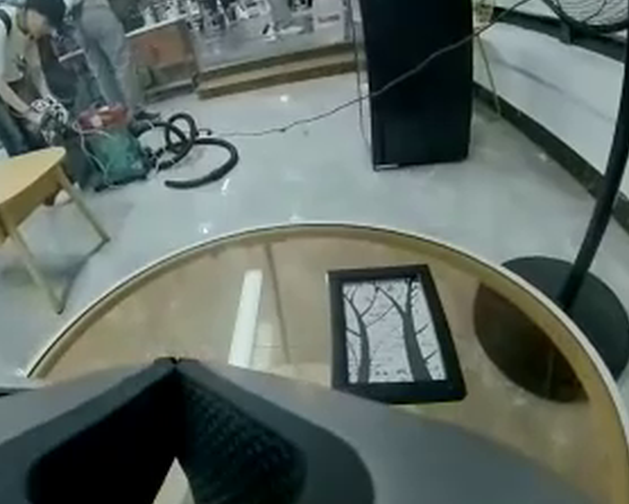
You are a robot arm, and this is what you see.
- How far away from the viewer does the point at x=306, y=125 sit (feet)? Leave out the unit.
= 6.6
- Find the real distance, not the image one, between the point at x=306, y=125 and the point at x=220, y=288. (Unit: feet) Leave out the unit.
= 5.6
- Estimate the camera's range to the point at x=220, y=288. (Unit: feet) Leave out the unit.
= 1.6
- Find which of the point at x=403, y=365 and the point at x=227, y=5 lies farther from the camera.
= point at x=227, y=5
